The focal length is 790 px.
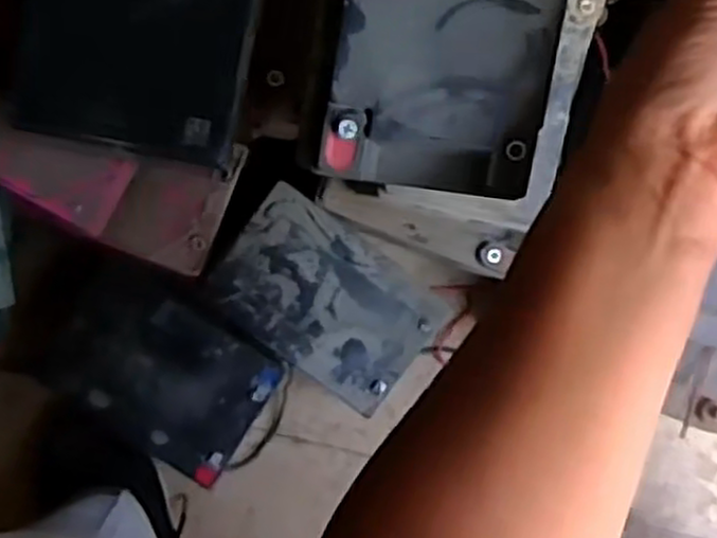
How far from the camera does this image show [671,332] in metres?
0.31

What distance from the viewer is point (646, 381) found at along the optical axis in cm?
30.7

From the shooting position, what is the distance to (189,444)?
521 millimetres

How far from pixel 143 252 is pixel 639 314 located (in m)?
0.32

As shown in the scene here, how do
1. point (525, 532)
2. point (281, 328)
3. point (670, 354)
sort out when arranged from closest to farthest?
point (525, 532) < point (670, 354) < point (281, 328)

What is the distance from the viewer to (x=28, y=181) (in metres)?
0.42

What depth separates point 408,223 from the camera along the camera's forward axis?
1.821 ft

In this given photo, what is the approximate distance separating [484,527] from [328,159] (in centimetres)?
16.1

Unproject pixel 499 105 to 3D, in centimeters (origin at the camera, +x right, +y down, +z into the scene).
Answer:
(5.8, -7.1, 35.2)

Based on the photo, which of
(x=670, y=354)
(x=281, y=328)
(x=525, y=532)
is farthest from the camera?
(x=281, y=328)

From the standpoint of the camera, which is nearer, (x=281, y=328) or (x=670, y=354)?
(x=670, y=354)

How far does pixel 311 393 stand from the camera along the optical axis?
0.63 meters

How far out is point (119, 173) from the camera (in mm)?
415

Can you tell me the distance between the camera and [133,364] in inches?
19.72

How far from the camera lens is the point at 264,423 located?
0.63 meters

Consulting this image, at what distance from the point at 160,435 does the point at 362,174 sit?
258mm

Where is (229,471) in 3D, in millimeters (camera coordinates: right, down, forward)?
(-107, 163, 630)

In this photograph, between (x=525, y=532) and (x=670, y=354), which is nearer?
(x=525, y=532)

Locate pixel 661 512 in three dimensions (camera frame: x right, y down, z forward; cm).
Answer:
(24.2, 20.0, 70.7)

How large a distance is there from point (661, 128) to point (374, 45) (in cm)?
11.6

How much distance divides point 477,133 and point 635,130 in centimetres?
6.3

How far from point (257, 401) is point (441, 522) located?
26.2 centimetres
